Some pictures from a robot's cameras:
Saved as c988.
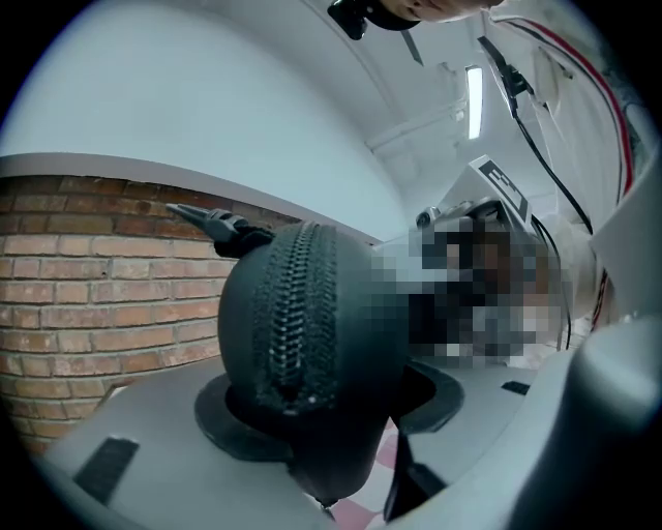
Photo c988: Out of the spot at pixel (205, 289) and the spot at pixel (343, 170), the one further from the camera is the spot at pixel (343, 170).
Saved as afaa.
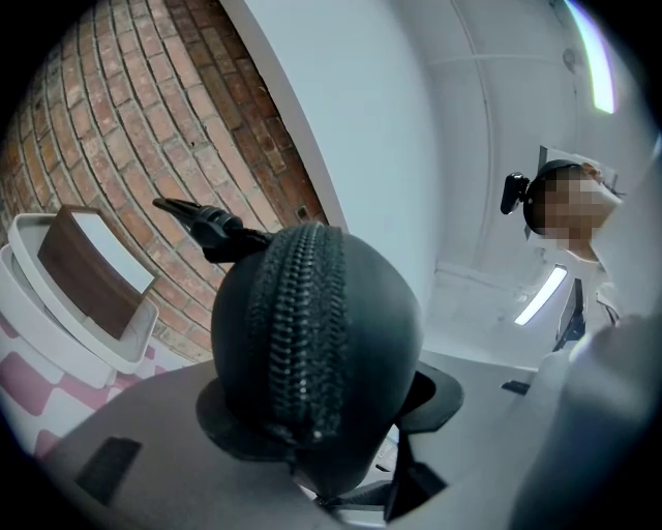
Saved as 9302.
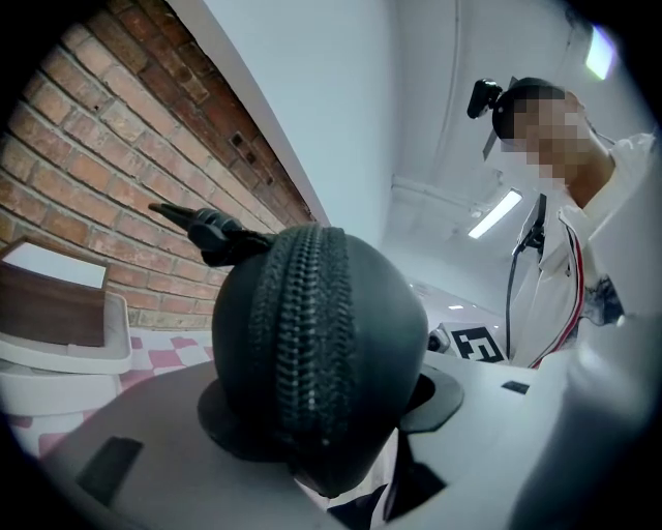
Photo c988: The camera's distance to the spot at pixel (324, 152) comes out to 77.2 centimeters.
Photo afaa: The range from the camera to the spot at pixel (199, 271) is 35.2 centimeters.
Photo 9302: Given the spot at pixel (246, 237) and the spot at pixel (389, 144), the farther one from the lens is the spot at pixel (389, 144).
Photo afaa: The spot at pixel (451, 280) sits 175.8 centimeters from the camera.
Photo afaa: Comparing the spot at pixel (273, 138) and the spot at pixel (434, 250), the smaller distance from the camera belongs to the spot at pixel (273, 138).
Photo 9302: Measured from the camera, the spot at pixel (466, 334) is 13.2 centimeters away.
